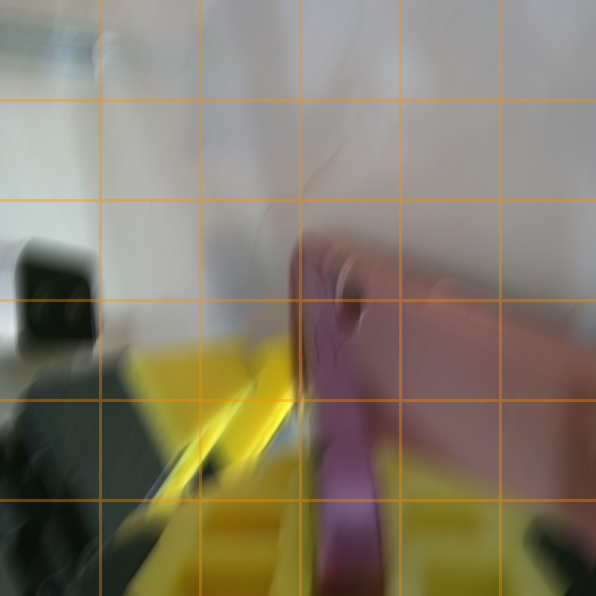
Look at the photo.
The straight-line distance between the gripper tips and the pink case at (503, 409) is 3.6 centimetres.
